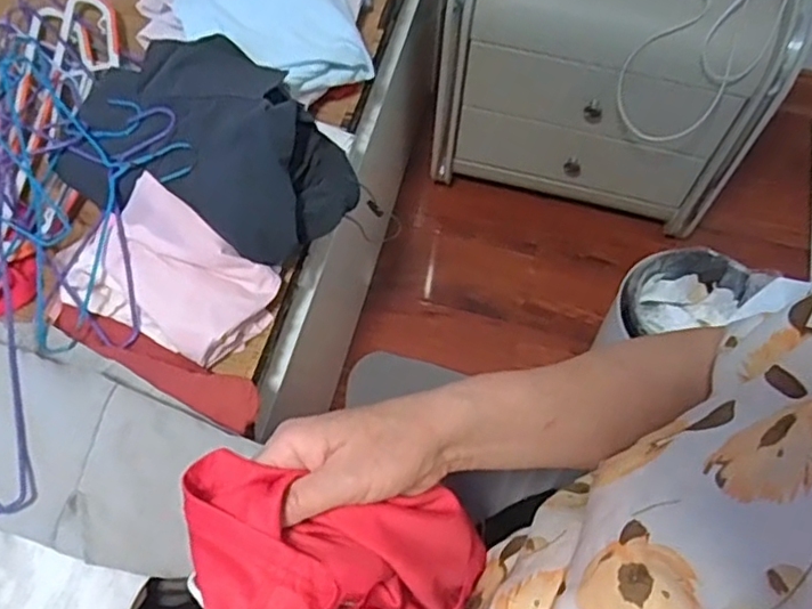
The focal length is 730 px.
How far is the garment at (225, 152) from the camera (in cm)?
81.8
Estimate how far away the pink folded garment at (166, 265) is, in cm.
76.9
